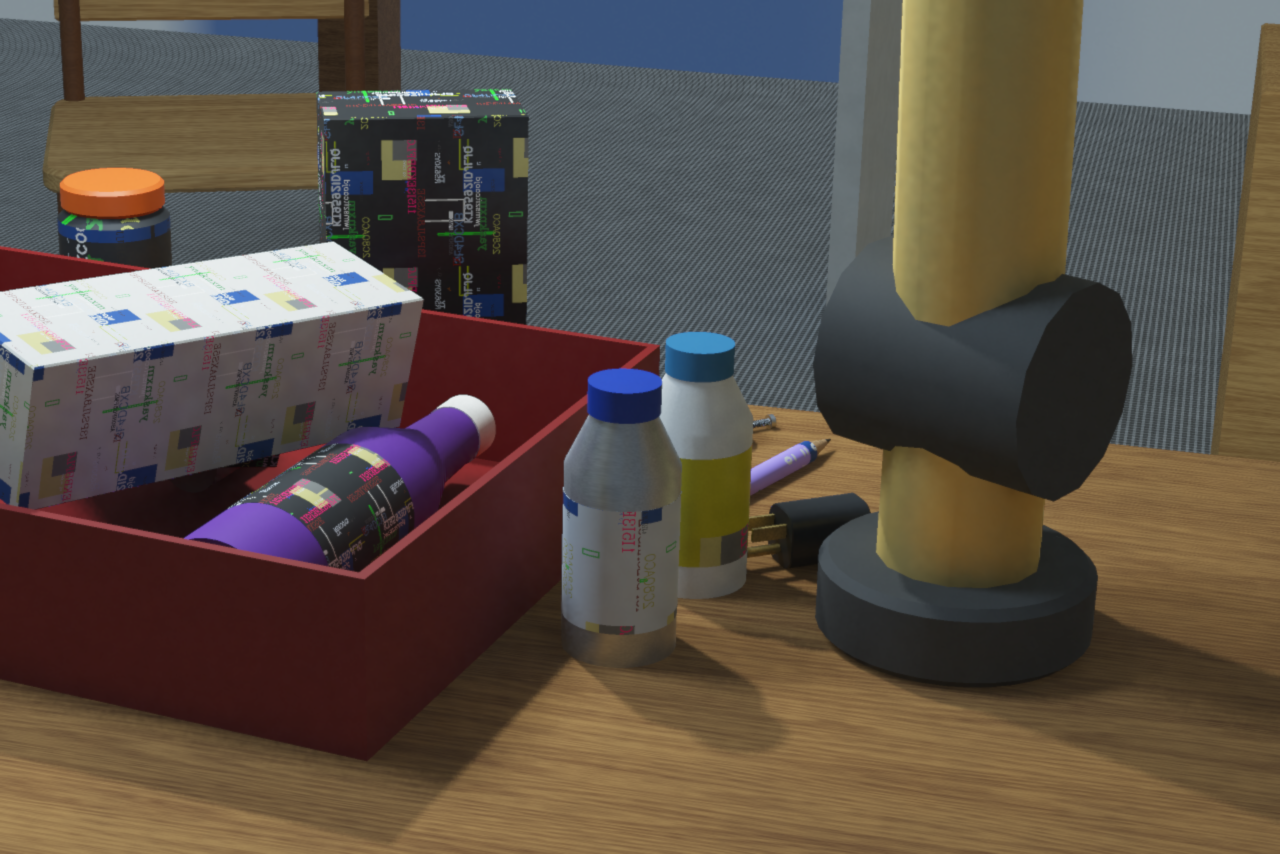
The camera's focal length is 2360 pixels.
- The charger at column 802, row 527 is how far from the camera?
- about 1.055 m
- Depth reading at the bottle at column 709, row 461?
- about 1.011 m
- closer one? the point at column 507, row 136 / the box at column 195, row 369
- the box at column 195, row 369
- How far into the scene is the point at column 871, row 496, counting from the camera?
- about 1.151 m
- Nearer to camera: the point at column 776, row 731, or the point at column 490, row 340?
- the point at column 776, row 731
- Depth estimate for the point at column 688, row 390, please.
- about 1.010 m
